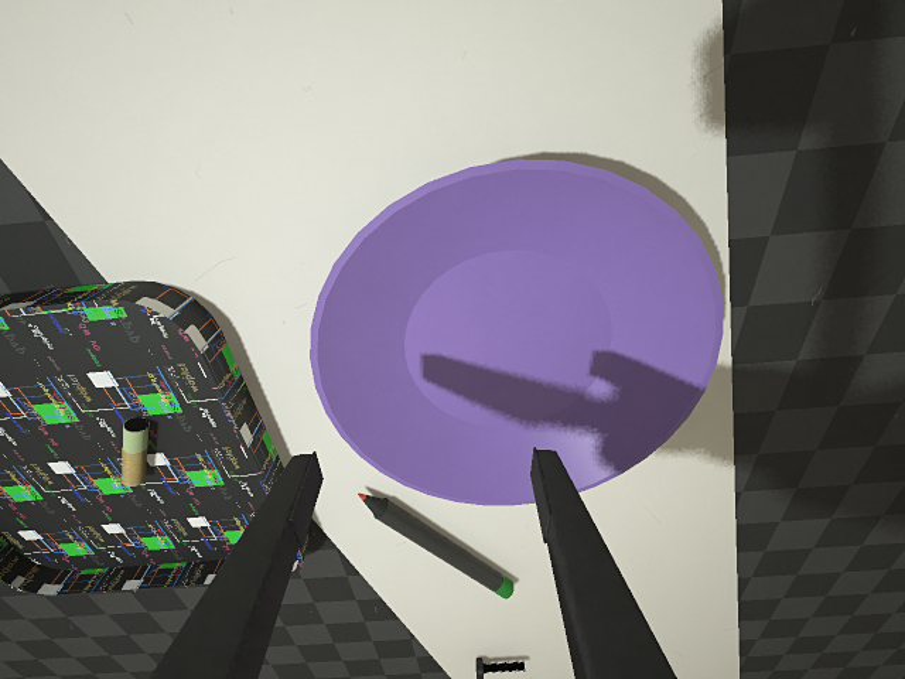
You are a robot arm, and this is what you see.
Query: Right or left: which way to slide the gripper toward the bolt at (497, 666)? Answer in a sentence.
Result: Pretty sure it's right.
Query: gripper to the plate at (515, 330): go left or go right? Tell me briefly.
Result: Hmm, right.
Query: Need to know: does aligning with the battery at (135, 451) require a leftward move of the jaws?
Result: yep
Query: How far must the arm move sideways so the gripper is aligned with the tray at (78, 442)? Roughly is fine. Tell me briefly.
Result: Best guess: 193 mm to the left.
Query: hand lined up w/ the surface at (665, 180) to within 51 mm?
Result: nope
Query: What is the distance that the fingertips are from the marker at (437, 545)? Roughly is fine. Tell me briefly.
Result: Roughly 156 mm.
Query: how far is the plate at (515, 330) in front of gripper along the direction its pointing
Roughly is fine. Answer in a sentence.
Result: It's 70 mm.
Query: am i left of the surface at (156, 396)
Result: nope
